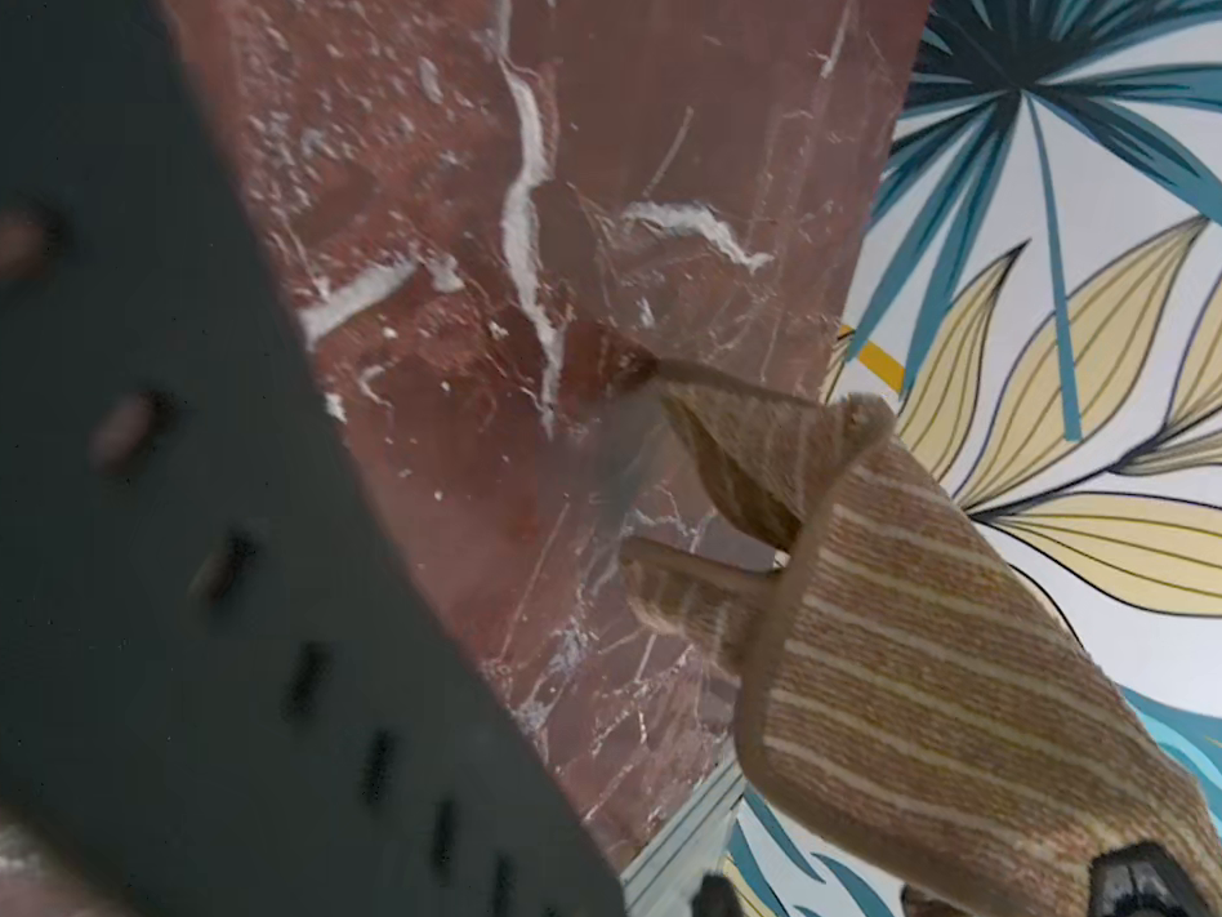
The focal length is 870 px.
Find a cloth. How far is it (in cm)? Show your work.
Location: (932, 726)
Endpoints: (759, 791), (1021, 575)
Size in pixels = sqrt((1021 - 759)**2 + (791 - 575)**2) = 340 px
Actual size ~ 8.7 cm
Depth = focal length * actual size / size in pixels = 870 * 8.7 / 340 = 22.3 cm
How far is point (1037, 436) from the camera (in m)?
0.538
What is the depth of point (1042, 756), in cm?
21.0
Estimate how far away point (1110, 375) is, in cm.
50.9
